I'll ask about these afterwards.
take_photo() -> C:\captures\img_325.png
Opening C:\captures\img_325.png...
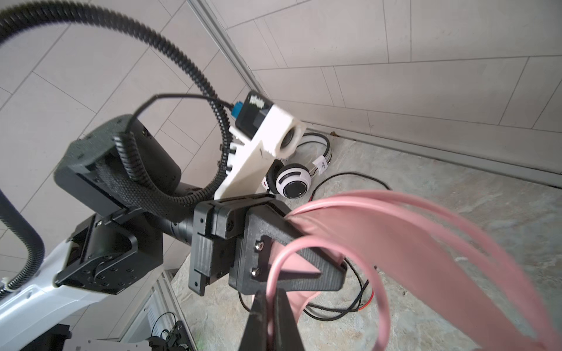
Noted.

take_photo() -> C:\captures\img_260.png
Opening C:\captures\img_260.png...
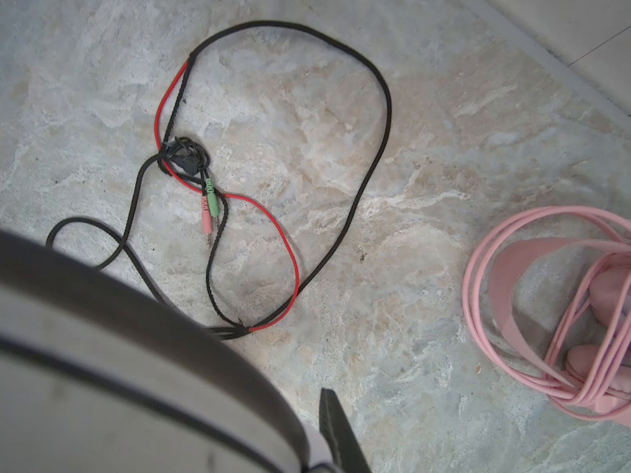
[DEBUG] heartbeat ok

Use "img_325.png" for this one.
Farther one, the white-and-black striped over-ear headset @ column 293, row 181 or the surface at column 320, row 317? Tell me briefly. Probably the white-and-black striped over-ear headset @ column 293, row 181.
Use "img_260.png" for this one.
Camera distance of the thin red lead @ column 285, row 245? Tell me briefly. About 0.28 m from the camera.
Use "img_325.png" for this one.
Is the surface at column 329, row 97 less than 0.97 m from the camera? yes
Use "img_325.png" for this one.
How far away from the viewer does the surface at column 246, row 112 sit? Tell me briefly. Estimated at 0.15 m.
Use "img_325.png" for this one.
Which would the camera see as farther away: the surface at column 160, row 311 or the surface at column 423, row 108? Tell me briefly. The surface at column 160, row 311 lies farther out.
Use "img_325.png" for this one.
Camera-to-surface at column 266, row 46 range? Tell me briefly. Maybe 0.54 m.
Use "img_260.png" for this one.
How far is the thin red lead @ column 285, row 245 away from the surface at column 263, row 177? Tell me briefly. roughly 0.07 m
